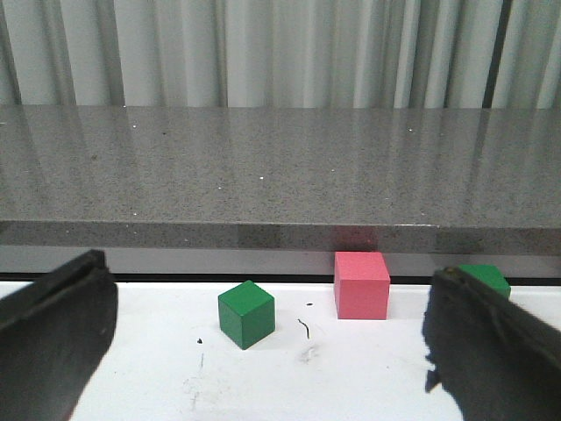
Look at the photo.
I'd like the distance from the camera to the point at (137, 401). Use millimetres. Leave out the unit.

429

quick check: the point at (435, 281) or the point at (415, 29) closer to cam?

point at (435, 281)

How far away from the viewer does the point at (170, 23) sit? Use millimetres. Leave out the unit.

1079

Find the depth of the point at (188, 378). Use millimetres. Leave out the unit.

453

depth of the point at (240, 30)
Use millimetres. Leave out the unit.

1058

I need the actual distance from the point at (188, 378) to the point at (137, 401), not the on-screen one. Use millimetres. Leave out the unit.

53

I'd like the distance from the camera to the point at (62, 196). Use millimetres. Leave out the unit.

639

